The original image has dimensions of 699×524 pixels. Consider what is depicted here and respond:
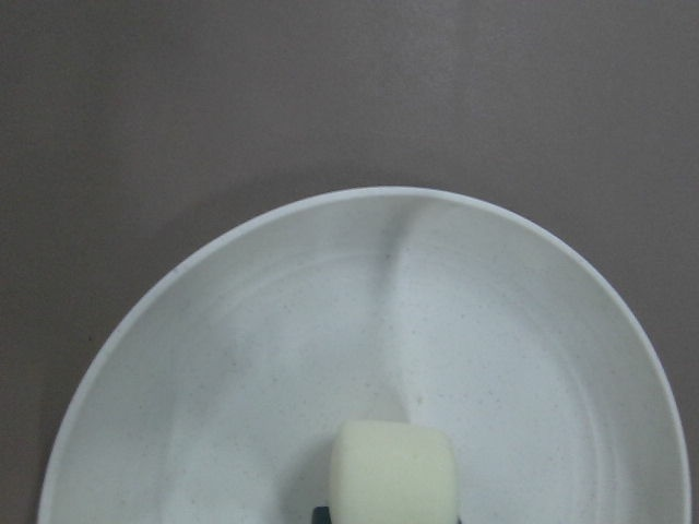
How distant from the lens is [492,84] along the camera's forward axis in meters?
0.202

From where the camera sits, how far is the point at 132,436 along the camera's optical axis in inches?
6.27

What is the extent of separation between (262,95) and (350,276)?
74 millimetres

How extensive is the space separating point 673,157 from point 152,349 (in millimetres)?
220

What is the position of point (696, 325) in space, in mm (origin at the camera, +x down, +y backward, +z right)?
(26, -213, 146)

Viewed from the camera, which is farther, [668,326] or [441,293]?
[668,326]

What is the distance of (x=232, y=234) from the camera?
16.4 centimetres

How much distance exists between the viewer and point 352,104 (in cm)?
19.1

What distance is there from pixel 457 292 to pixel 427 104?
74mm

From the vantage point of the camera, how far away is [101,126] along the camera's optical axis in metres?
0.175

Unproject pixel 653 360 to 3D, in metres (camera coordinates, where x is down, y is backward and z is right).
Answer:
(0.035, -0.184, 0.111)

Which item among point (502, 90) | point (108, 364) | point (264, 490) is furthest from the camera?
point (502, 90)

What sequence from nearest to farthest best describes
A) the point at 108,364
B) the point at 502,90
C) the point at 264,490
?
the point at 108,364
the point at 264,490
the point at 502,90

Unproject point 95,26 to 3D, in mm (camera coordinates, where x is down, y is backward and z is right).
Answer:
(-83, -177, -89)

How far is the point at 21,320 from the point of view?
0.167 m

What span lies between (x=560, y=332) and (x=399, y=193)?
0.081 metres

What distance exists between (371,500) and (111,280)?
11.1 cm

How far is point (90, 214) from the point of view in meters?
0.172

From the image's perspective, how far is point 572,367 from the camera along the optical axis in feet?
0.626

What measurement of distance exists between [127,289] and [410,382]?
0.104m

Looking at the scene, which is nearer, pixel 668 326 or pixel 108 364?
pixel 108 364

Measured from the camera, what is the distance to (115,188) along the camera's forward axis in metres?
0.174

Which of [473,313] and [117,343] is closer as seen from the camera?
[117,343]
